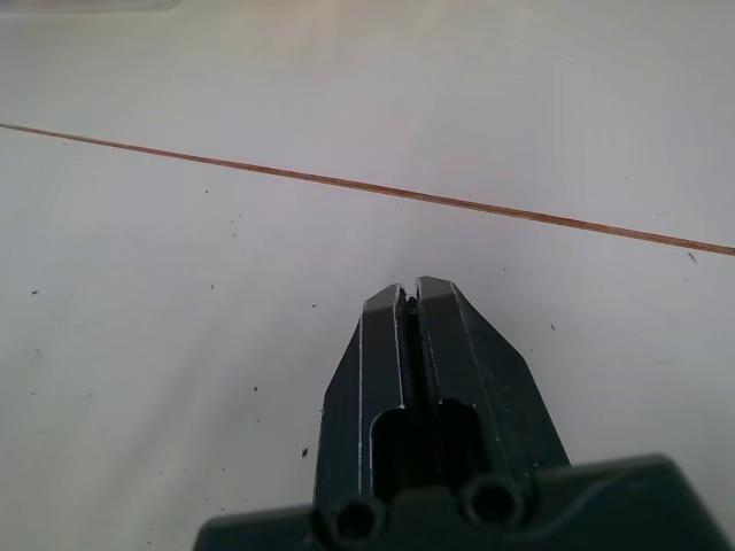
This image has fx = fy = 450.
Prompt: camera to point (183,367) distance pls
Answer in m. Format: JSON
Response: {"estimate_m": 0.128}

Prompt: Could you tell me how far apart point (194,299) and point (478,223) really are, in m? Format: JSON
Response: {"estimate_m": 0.093}

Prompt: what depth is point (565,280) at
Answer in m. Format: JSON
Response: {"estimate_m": 0.124}

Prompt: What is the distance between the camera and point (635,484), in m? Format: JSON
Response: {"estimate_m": 0.048}

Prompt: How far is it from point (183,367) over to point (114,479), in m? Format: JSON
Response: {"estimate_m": 0.031}

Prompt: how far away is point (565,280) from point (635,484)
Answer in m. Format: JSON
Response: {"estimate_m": 0.083}

